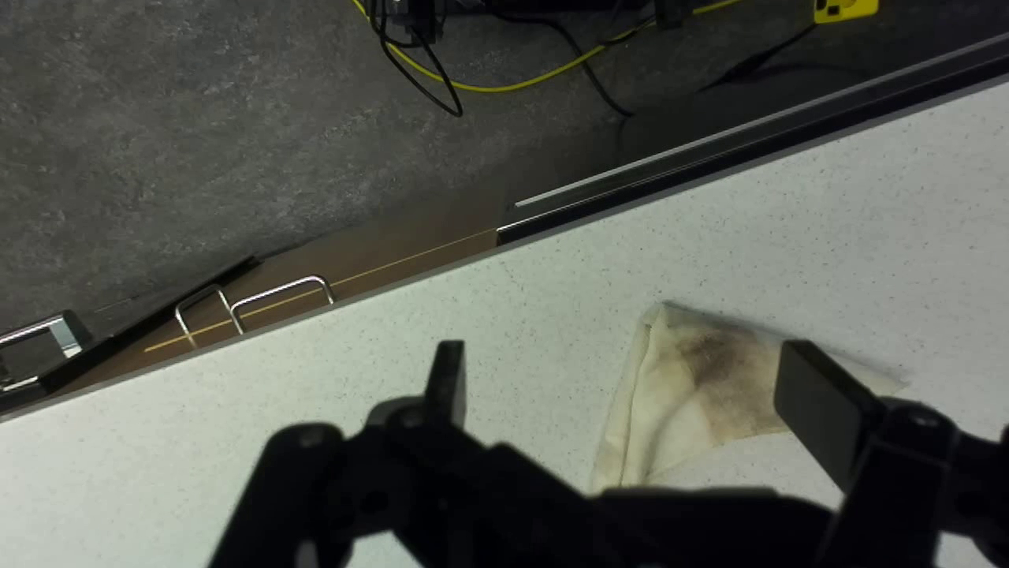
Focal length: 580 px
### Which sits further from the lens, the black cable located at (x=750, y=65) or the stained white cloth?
black cable

